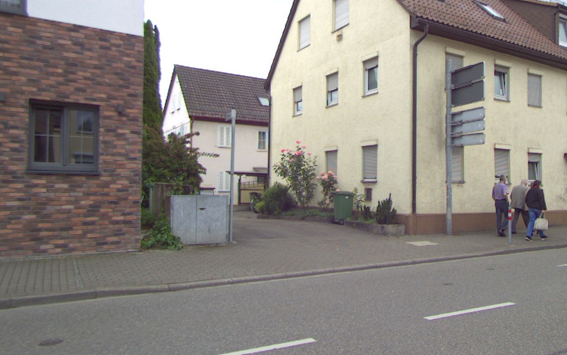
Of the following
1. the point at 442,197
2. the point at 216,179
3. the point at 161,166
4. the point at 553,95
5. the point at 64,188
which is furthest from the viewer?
the point at 216,179

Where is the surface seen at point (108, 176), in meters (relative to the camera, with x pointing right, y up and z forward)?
(-3.39, 0.01, 9.20)

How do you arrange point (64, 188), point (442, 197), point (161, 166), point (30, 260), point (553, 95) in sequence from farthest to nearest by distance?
1. point (553, 95)
2. point (161, 166)
3. point (442, 197)
4. point (64, 188)
5. point (30, 260)

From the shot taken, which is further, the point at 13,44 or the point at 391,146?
the point at 391,146

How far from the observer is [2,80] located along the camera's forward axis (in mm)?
8419

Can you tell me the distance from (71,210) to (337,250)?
525cm

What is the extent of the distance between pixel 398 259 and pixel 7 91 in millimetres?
7894

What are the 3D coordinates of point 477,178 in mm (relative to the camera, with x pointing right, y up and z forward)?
(6321, -29, 14223)

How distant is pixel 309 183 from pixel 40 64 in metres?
10.6

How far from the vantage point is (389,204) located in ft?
43.8

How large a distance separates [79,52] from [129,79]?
3.16 ft

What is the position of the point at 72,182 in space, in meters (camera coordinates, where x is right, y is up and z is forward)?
(-3.95, -0.09, 8.91)

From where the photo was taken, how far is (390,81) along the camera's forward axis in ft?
44.2

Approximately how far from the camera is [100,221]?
358 inches

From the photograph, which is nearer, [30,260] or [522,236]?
[30,260]

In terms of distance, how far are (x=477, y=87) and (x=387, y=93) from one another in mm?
2652

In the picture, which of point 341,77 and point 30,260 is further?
point 341,77

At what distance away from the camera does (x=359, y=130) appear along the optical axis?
1489cm

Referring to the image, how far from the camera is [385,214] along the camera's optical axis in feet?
42.6

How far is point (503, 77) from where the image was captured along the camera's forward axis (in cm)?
1504

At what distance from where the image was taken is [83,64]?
29.4ft

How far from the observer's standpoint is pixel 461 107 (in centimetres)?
1266

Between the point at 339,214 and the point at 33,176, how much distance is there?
8869 mm
